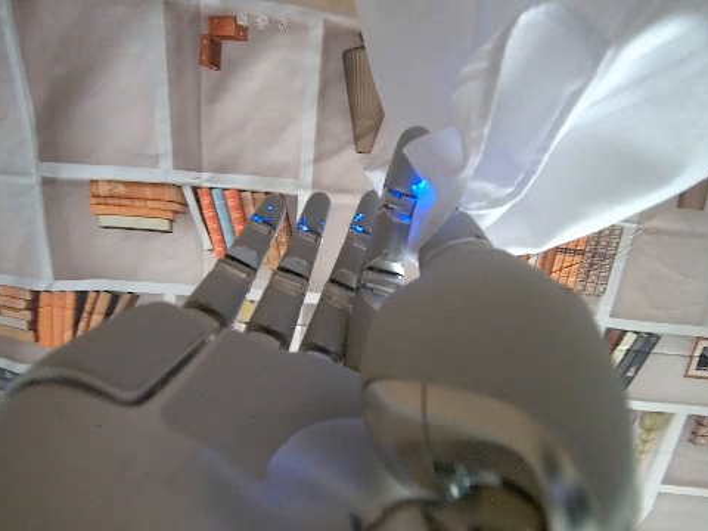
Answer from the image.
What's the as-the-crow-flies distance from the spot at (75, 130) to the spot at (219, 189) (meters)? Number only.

0.195

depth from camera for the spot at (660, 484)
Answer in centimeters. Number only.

68.2

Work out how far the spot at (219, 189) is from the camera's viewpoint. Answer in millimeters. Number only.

460

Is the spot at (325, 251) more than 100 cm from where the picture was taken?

No

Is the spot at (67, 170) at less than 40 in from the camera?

Yes

